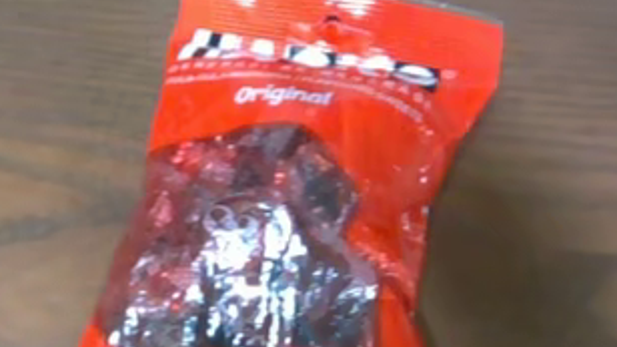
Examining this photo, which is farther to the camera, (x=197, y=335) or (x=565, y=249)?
(x=565, y=249)

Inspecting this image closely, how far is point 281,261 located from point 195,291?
0.025 metres

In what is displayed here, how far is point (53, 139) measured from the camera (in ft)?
0.741

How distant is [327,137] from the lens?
0.192 metres

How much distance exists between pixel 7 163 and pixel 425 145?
14.2cm

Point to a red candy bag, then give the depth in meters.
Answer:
(273, 227), 0.177 meters

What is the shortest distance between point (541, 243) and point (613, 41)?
93 millimetres

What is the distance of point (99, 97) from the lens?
23.6 cm

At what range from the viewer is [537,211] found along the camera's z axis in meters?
0.234

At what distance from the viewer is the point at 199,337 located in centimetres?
16.9

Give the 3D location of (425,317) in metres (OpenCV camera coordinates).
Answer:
(0.036, 0.046, 0.212)

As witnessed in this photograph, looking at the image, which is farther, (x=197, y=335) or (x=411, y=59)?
(x=411, y=59)

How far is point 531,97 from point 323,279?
0.124 meters

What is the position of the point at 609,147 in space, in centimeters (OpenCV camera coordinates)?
(10.5, -0.8, 25.0)

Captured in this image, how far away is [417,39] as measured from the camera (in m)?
0.230

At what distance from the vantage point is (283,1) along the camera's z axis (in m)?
0.236

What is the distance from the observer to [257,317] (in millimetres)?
170

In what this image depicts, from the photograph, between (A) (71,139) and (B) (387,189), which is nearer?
(B) (387,189)
